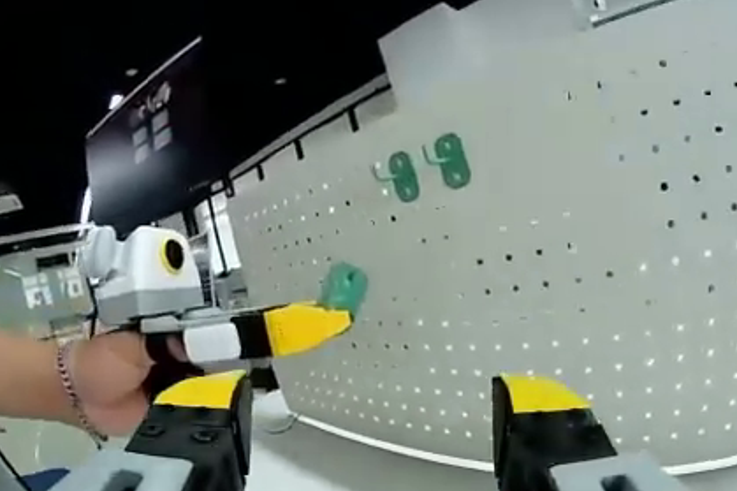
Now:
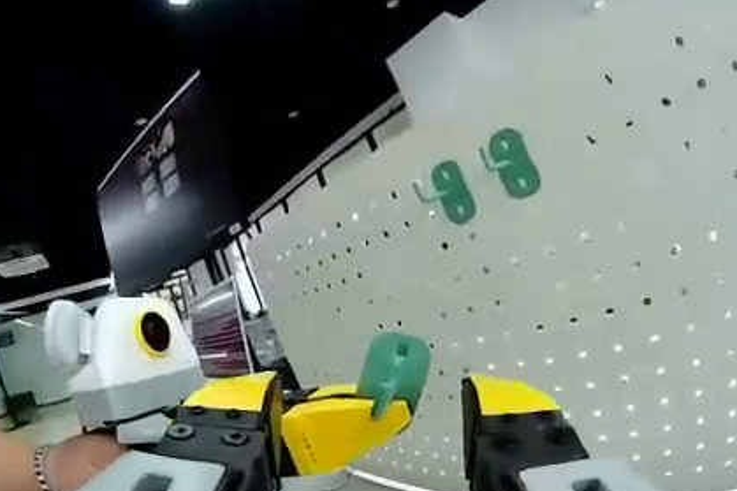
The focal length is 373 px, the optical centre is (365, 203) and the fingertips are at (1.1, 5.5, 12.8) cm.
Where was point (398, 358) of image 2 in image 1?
[347, 281]
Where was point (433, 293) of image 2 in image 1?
[381, 255]
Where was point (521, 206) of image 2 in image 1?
[455, 194]
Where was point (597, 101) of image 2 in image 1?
[547, 114]
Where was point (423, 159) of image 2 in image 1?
[385, 146]
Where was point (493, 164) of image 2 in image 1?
[435, 159]
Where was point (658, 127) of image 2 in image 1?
[597, 141]
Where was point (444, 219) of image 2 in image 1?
[394, 196]
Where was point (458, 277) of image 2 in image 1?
[401, 244]
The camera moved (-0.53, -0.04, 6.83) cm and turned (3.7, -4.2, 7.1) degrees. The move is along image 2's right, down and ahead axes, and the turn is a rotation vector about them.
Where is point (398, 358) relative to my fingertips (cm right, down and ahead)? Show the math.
Same point in image 1: (347, 281)
Lens distortion: too large to triangulate
Estimated depth ≈ 12.8 cm
Right of the camera ≈ 1.2 cm
Down from the camera ≈ 5.7 cm
Offset = (right, down, depth) − fingertips = (1.2, 5.7, 12.8) − (1.1, 5.5, 12.8) = (0.1, 0.2, 0.0) cm
Would the fingertips close on that exact spot? yes
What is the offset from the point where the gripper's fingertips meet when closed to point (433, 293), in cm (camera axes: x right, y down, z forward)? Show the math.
Same point in image 1: (381, 255)
Lens distortion: too large to triangulate
Estimated depth ≈ 28.6 cm
Right of the camera ≈ 5.4 cm
Down from the camera ≈ 7.1 cm
Offset = (right, down, depth) − fingertips = (5.4, 7.1, 28.6) − (1.1, 5.5, 12.8) = (4.3, 1.6, 15.8) cm
Would the fingertips close on that exact spot? no
